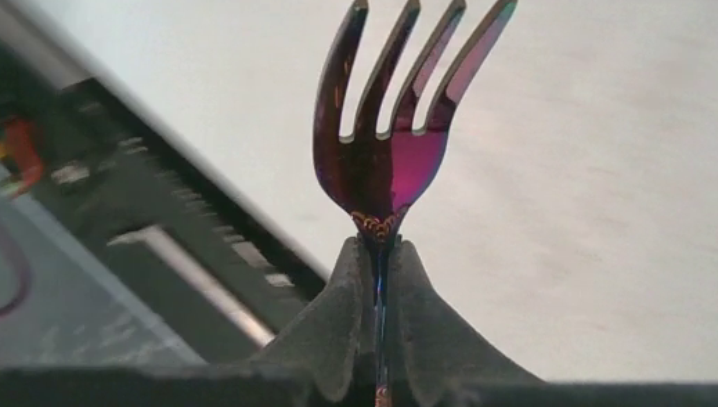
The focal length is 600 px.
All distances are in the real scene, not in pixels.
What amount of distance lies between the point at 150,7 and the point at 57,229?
20.9 cm

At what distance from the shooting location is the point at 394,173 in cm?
12.2

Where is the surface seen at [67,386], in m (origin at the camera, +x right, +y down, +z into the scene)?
(-0.016, 0.010, 0.034)

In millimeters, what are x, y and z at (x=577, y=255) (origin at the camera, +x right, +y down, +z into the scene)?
(104, 25, 280)

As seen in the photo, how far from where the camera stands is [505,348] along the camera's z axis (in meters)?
0.324

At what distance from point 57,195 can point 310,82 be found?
0.233 m

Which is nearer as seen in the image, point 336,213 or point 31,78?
point 336,213

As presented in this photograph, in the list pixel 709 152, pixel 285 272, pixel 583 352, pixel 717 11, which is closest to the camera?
pixel 717 11

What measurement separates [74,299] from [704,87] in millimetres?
461

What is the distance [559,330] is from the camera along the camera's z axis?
30.4 cm

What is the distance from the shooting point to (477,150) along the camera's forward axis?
0.277m

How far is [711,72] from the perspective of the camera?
21.9 centimetres

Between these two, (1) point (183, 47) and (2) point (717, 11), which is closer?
(2) point (717, 11)

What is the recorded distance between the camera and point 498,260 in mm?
300

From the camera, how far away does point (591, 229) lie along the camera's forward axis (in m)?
0.270

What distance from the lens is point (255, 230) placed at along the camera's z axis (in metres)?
0.365

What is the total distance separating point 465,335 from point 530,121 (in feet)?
0.627

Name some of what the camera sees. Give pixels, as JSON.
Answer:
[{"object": "fork", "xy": [394, 111]}]
